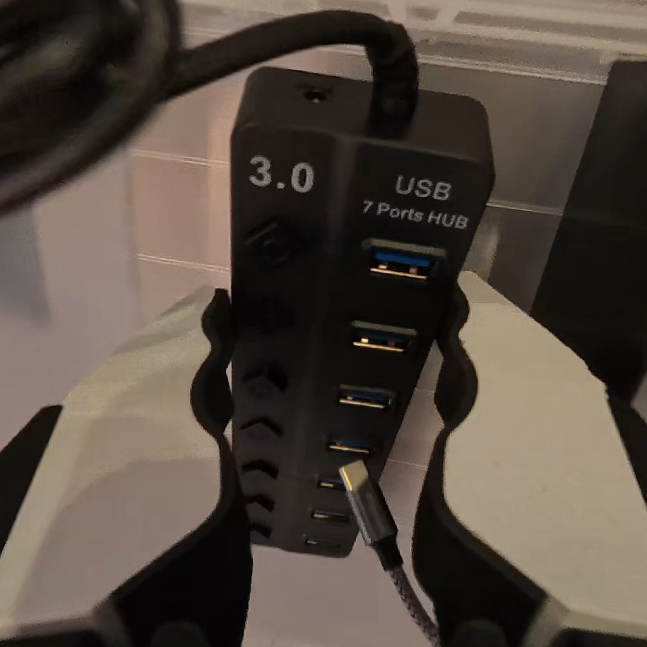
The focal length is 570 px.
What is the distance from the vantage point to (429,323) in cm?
12.0

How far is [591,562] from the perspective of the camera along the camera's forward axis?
2.58 inches

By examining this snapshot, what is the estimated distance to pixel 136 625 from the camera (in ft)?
0.210

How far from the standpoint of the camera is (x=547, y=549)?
67mm

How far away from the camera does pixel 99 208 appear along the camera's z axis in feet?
0.614

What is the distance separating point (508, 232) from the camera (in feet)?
0.541

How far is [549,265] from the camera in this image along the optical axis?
0.157 m

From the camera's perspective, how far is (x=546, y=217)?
160 millimetres
